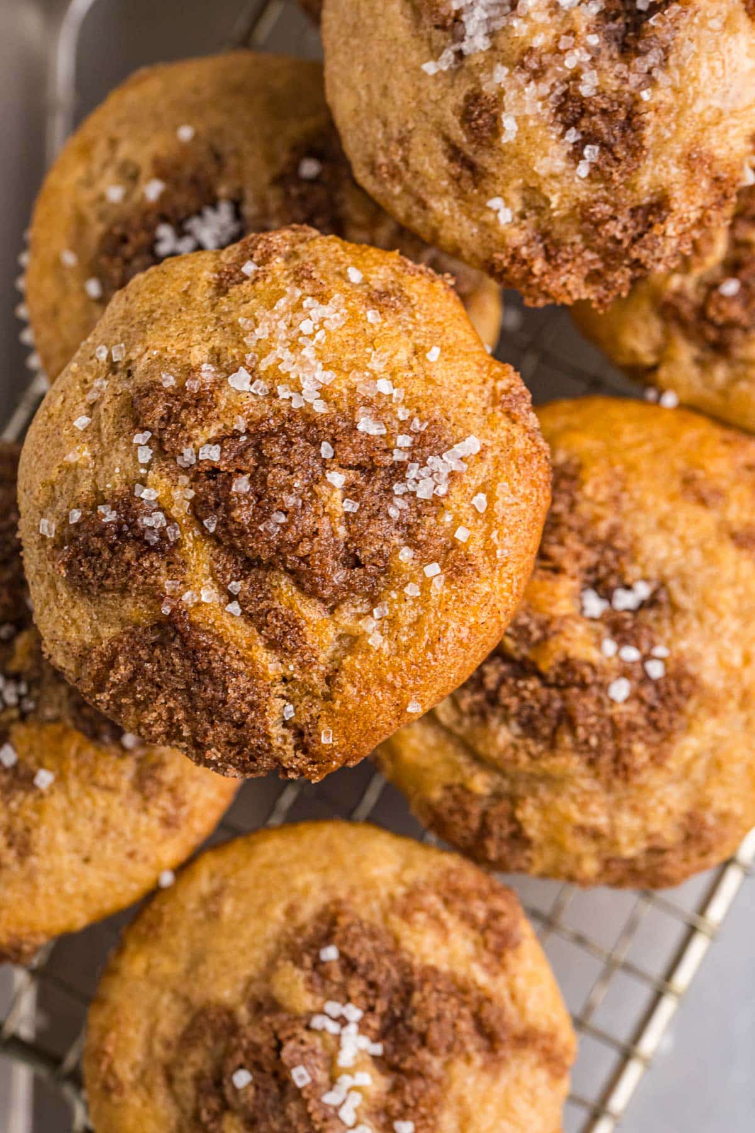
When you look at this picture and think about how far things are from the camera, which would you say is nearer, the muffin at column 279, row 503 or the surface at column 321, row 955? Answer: The muffin at column 279, row 503
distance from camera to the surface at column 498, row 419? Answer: 0.238 meters
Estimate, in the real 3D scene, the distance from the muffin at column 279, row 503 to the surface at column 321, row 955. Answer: 0.085 meters
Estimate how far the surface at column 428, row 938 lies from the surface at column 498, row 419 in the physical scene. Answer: 0.091 meters
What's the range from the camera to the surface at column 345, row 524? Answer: 0.231 meters
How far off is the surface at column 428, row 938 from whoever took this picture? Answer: 0.275 meters
